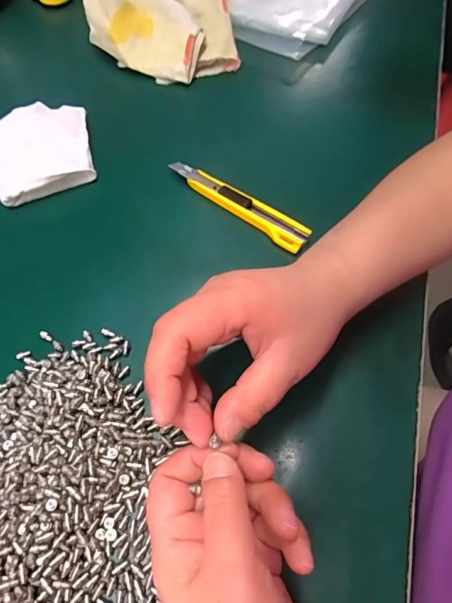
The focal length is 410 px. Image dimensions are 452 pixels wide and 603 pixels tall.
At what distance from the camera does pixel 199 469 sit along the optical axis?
0.660 ft

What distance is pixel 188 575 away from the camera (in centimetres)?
16.7

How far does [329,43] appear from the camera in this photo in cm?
46.2

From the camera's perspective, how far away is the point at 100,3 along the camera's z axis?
44.0cm

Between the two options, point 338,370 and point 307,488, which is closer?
point 307,488

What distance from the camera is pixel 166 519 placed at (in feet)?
0.61

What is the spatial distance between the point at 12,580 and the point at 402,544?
0.693 feet

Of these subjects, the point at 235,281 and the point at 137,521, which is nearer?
the point at 235,281

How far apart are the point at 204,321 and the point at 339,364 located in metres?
0.13

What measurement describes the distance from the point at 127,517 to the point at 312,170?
0.42m

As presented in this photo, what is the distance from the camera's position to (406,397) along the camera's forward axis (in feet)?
0.89

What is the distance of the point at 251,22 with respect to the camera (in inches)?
18.57

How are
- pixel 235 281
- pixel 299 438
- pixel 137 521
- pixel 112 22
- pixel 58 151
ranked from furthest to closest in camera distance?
pixel 112 22 → pixel 58 151 → pixel 299 438 → pixel 137 521 → pixel 235 281

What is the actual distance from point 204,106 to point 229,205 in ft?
0.56

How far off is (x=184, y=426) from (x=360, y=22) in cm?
48.2

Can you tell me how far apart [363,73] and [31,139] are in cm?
33.3

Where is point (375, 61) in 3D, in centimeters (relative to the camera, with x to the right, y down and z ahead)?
(14.6, -23.9, 45.5)

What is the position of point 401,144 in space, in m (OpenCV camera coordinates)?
(0.174, -0.155, 0.453)

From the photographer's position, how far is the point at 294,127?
1.519ft

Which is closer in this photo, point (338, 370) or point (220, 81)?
point (338, 370)

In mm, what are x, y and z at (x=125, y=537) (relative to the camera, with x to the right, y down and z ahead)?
(-58, 135, 221)

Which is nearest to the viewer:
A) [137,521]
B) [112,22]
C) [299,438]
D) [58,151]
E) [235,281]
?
[235,281]

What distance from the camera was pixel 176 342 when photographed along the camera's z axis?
18.0 centimetres
